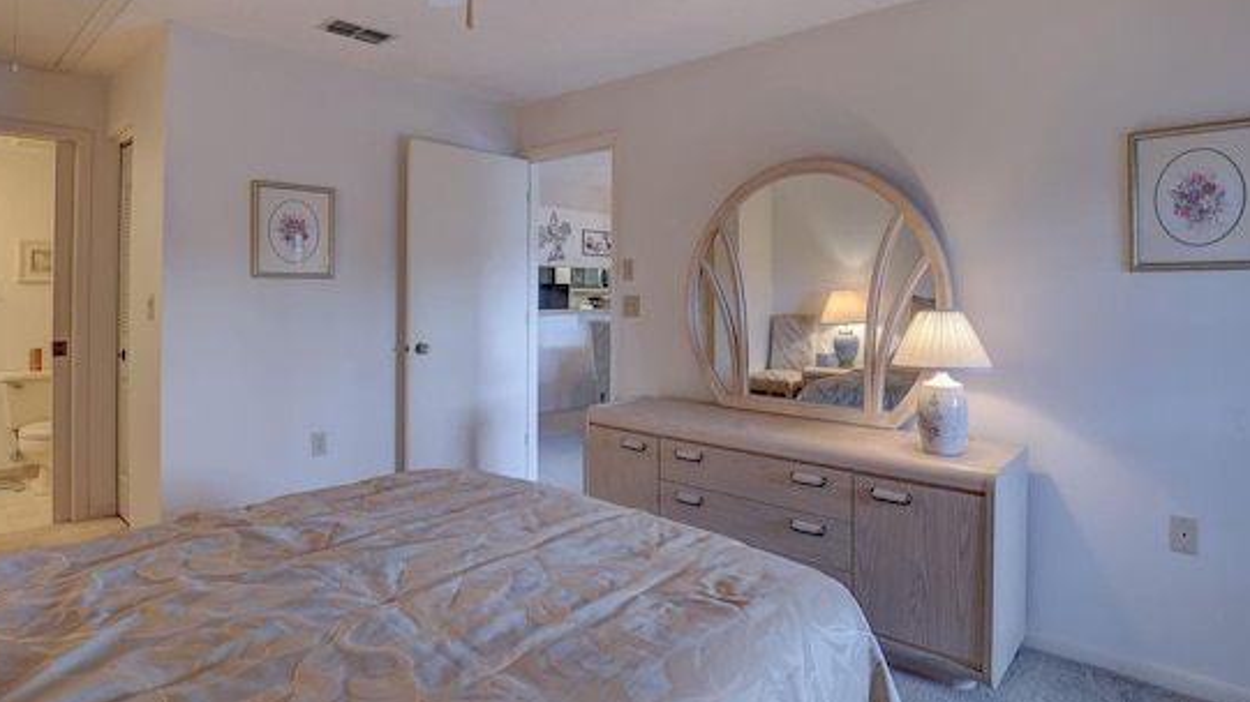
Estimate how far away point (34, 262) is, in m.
4.523
